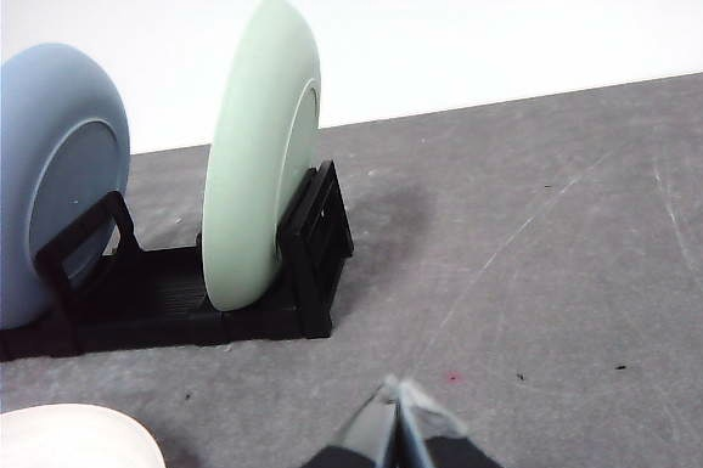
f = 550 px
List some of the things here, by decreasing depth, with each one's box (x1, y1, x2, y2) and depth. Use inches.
- blue plate: [0, 44, 130, 329]; 13.3 in
- white plate: [202, 0, 320, 310]; 10.9 in

